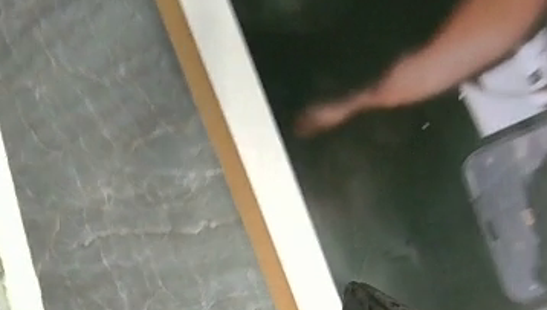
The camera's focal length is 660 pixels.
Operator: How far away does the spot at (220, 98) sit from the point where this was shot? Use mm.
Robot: Around 256 mm.
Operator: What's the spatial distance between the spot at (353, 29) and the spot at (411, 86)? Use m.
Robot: Around 0.029 m.
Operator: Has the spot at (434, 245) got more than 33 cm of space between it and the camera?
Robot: No.
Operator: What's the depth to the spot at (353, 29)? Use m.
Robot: 0.248 m or so.
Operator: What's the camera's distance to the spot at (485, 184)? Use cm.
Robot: 25.6 cm or so.
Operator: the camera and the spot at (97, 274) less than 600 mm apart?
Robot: Yes.
